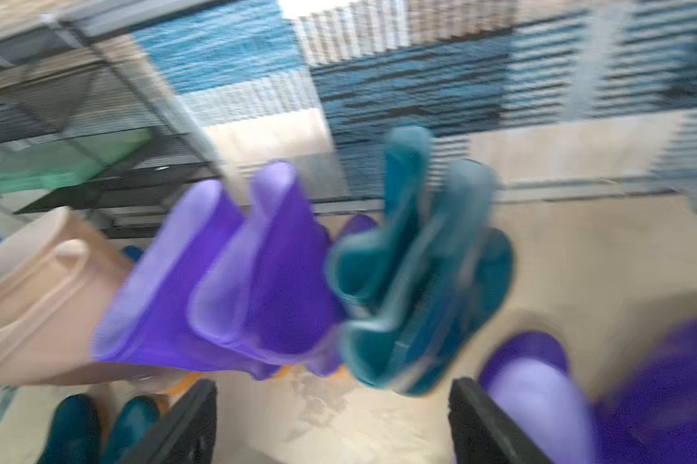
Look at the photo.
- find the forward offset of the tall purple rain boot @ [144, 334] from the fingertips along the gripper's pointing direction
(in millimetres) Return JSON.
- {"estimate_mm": 130}
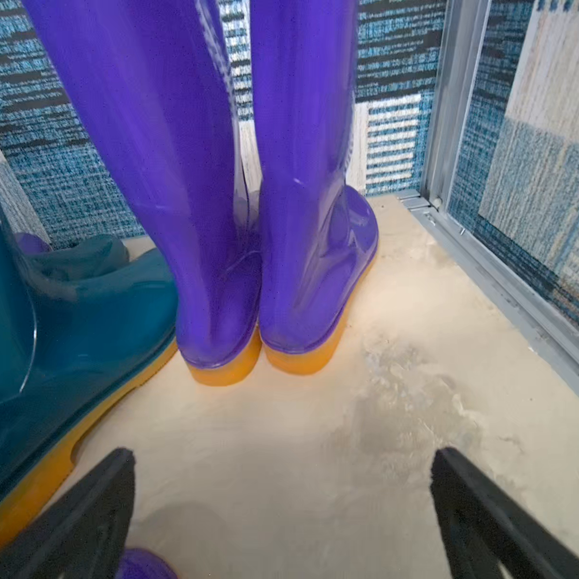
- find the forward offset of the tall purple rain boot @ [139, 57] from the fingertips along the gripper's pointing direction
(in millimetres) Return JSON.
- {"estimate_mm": 65}
